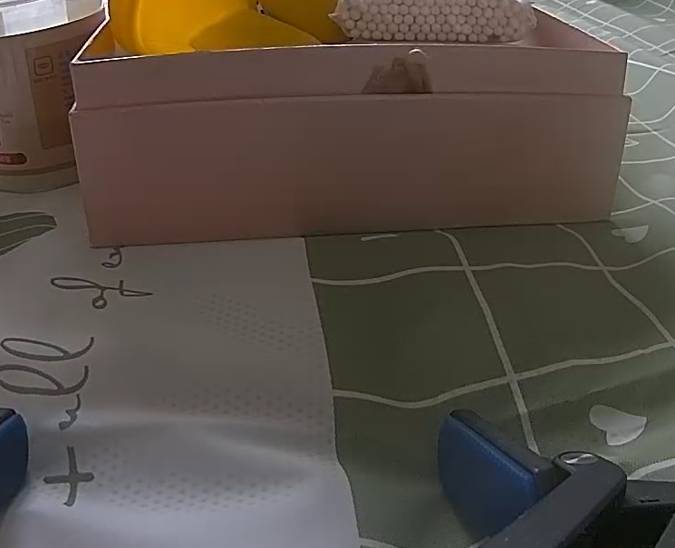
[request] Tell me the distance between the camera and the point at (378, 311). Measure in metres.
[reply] Roughly 0.195 m from the viewpoint.
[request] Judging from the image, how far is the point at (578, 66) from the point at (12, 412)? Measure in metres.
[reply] I get 0.210 m.
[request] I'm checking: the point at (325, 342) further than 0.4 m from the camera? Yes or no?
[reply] no
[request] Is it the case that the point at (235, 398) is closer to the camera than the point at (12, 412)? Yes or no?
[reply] no
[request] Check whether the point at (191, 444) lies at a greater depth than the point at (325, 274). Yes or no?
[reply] no
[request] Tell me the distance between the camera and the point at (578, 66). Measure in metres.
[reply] Roughly 0.224 m.
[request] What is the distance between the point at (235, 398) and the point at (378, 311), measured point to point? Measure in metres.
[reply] About 0.053 m apart.
